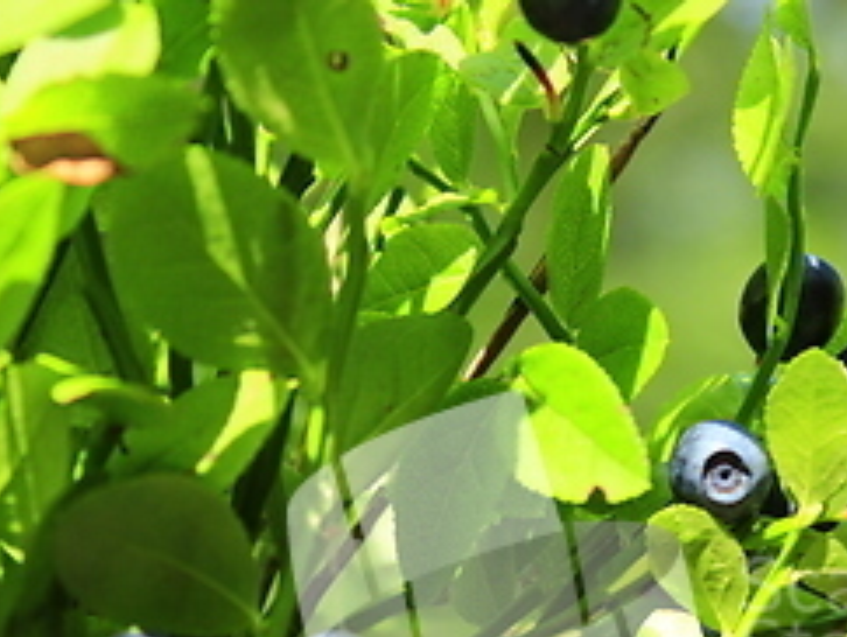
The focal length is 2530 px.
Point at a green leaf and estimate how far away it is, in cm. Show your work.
Pixel: (222, 264)
Edge pixels: (120, 180), (320, 351)
Apparent span = √((320 − 120)² + (351 − 180)²) = 263 px
Real span ≈ 1.7 cm
Distance from the camera = focal length × real span ÷ apparent span = 2530 × 1.7 ÷ 263 = 16.4 cm
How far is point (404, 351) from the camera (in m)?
0.18
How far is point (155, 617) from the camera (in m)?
0.17
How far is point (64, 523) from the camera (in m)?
0.16
